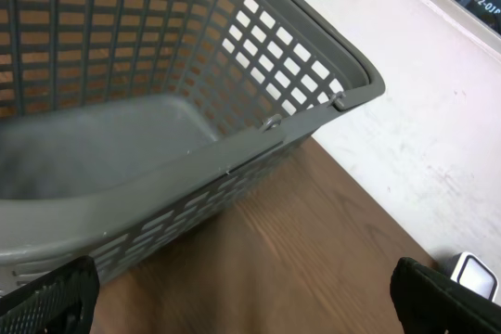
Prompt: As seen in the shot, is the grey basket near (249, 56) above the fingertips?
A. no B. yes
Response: B

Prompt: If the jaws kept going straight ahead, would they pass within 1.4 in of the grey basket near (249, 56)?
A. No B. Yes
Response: B

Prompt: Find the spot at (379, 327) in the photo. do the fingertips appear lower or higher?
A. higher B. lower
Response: A

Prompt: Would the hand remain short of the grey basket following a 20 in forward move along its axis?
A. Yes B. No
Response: B

